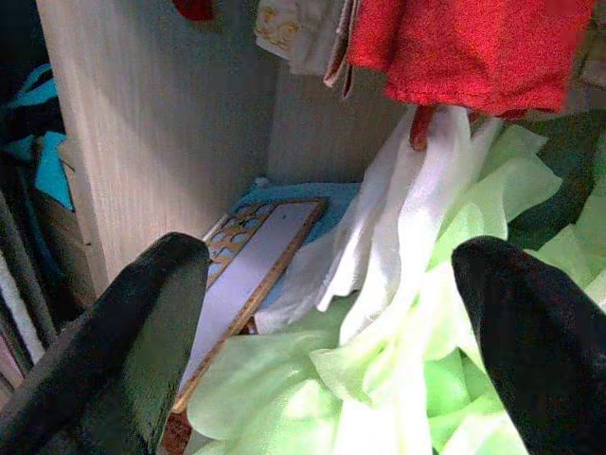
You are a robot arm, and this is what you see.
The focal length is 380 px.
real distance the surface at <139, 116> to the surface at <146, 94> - 1.0 inches
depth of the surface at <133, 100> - 17.1 inches
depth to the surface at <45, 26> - 13.3 inches
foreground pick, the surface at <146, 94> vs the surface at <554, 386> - the surface at <554, 386>
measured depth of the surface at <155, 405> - 2.8 inches
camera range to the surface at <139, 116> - 17.6 inches
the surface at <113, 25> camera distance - 15.0 inches
